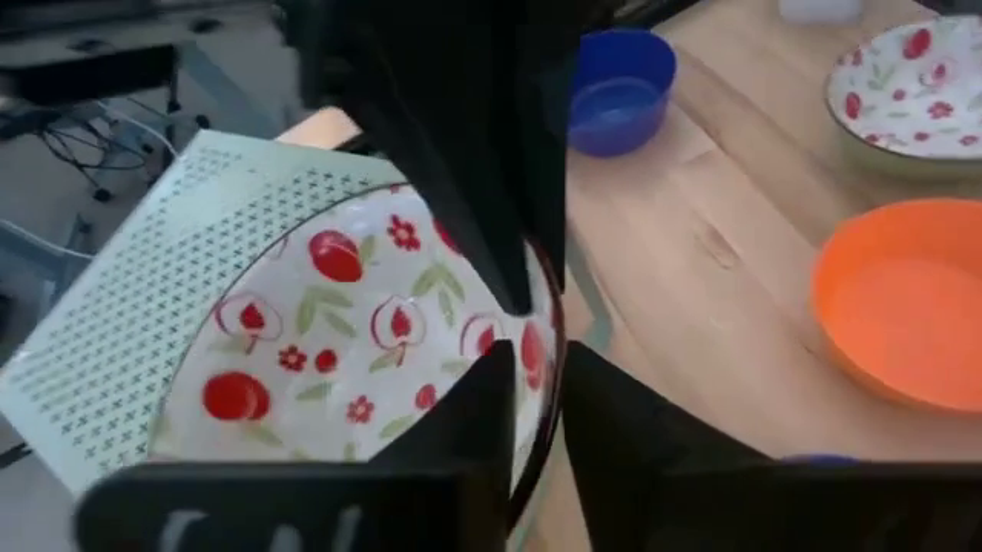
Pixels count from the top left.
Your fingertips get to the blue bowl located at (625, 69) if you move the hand 4.2 in right, 3.2 in up and 15.5 in forward.
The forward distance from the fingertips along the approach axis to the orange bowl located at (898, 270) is 7.4 in.
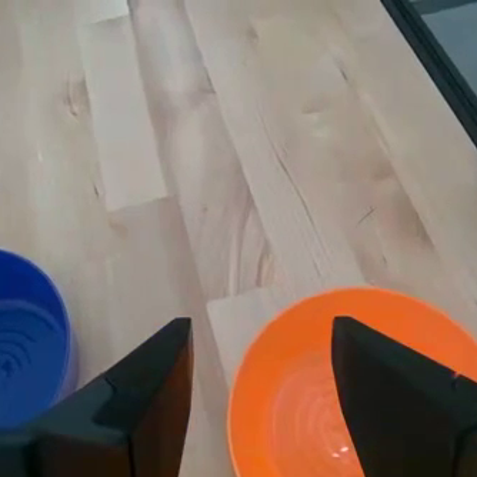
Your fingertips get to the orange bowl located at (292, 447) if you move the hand 0.9 in right, 4.2 in down and 3.3 in forward.
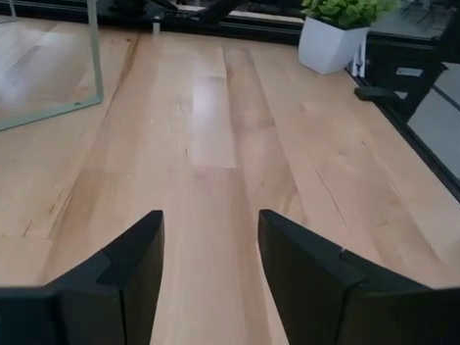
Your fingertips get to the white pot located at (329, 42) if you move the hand 7.5 in right, 2.9 in up and 14.8 in forward.
